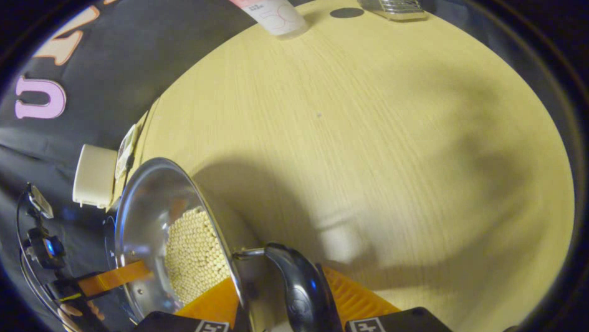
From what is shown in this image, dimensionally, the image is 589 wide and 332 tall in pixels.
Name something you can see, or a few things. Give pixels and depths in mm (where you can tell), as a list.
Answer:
- bottle (265, 0)
- beans (193, 249): 200 mm
- pot (153, 209): 217 mm

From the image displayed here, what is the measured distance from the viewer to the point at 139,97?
0.412 m

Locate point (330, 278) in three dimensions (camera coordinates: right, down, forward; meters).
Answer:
(0.024, 0.078, 0.106)

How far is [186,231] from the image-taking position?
0.213 metres

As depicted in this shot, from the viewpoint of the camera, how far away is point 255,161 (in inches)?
8.18

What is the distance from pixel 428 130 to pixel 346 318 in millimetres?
162

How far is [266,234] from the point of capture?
17.6 cm

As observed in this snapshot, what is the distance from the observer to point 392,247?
126mm

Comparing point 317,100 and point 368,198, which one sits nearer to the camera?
point 368,198

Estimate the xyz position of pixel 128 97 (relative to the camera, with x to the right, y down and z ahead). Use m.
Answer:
(-0.460, -0.243, 0.388)

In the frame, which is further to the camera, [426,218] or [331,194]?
[331,194]

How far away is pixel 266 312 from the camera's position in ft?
0.307

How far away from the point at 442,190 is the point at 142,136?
62.1 cm

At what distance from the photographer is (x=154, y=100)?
453 mm

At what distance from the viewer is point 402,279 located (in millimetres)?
113

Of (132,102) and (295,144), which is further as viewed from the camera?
(132,102)

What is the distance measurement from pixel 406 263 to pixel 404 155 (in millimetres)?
95

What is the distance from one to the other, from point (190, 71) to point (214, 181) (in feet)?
1.232
